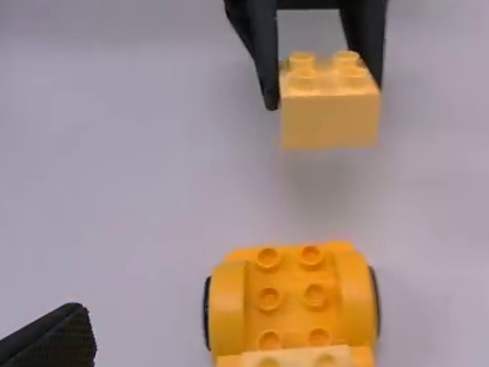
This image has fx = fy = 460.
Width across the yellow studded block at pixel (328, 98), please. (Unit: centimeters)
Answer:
3.2
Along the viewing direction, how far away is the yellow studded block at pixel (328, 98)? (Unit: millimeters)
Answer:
149
